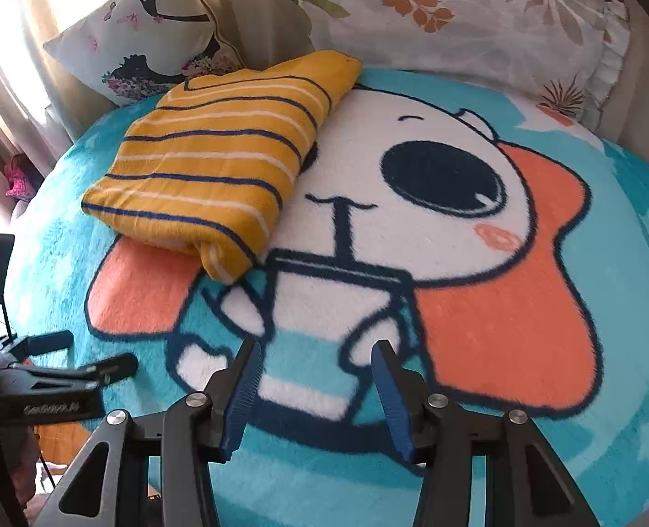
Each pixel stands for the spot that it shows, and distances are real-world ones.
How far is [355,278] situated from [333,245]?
1.13 inches

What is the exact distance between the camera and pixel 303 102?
0.20 meters

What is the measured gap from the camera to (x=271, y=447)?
12.9 centimetres

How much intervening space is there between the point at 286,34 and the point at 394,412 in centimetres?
47.9

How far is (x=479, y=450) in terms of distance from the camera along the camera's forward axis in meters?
0.06

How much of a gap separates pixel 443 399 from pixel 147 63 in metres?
0.53

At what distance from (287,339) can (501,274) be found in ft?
0.47

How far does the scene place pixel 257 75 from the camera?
0.23 meters

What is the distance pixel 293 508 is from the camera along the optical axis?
0.11 m

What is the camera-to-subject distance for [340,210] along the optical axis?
20.0cm

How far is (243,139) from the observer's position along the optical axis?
0.18 meters

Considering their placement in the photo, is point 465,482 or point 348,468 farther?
point 348,468

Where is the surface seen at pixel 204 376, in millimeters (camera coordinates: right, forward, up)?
(-74, 153, -70)

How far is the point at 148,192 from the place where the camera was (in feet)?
0.60

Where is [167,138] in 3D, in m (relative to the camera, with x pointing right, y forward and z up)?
(-0.138, 0.203, 0.112)

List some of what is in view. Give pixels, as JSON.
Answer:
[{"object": "leaf-print pillow", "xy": [479, 17]}, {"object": "blanket", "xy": [631, 323]}]

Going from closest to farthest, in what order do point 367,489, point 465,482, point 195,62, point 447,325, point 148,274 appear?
point 465,482 < point 367,489 < point 447,325 < point 148,274 < point 195,62

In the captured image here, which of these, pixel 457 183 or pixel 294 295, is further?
pixel 457 183
